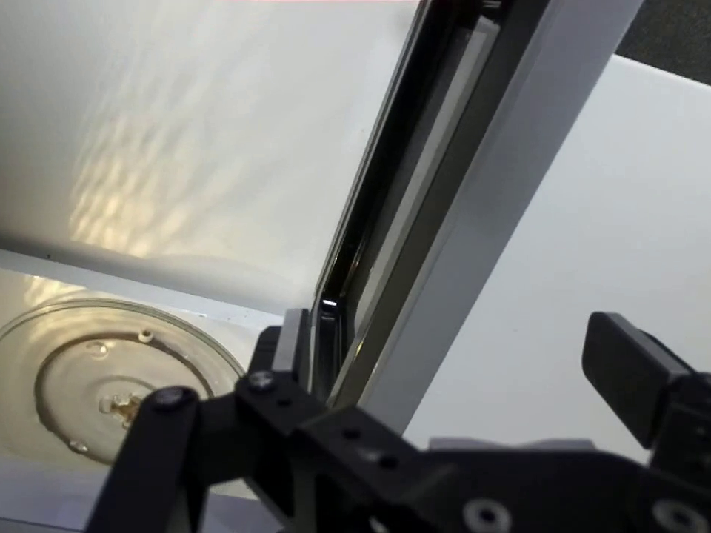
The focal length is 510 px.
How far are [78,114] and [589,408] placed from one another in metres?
0.602

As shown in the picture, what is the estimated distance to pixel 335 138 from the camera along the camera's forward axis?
43.0cm

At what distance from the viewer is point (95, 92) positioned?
0.404 meters

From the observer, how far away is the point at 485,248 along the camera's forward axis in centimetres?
19.2

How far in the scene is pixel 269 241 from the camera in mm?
473

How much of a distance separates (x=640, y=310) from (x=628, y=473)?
508mm

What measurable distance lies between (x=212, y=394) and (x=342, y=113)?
296mm

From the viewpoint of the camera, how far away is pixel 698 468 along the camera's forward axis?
0.281 feet

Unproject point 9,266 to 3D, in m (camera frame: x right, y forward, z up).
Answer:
(-0.301, 0.435, 0.000)

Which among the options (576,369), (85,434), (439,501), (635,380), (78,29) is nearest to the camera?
(439,501)

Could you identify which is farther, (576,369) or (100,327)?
(576,369)

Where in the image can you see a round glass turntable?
(101,374)

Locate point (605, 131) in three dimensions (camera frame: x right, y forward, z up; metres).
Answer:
(0.212, 0.436, 0.115)

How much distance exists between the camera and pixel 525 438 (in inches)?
23.94

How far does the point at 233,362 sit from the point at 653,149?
417mm

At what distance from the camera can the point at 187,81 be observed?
1.322 ft

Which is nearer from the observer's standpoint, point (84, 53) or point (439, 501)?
point (439, 501)

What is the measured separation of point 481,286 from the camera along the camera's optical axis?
200mm
